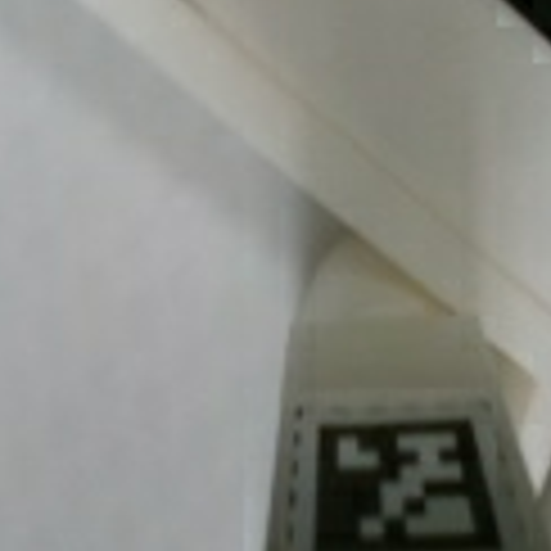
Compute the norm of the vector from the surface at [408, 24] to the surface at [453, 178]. 1.5 centimetres.
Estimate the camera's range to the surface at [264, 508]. 14.9 centimetres.
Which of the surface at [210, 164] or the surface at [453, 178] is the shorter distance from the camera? The surface at [453, 178].
